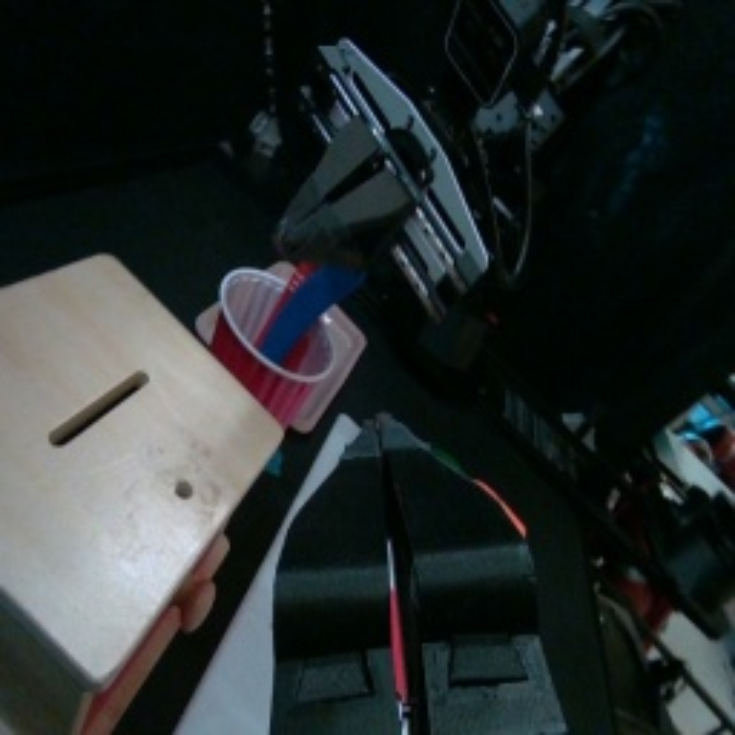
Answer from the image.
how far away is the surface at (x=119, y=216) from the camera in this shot ~46.6 cm
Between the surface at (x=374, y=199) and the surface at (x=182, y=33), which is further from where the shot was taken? the surface at (x=182, y=33)
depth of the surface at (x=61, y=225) ~41.5 cm
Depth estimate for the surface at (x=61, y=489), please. ~17.7 cm
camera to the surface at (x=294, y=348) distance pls ~35.1 cm
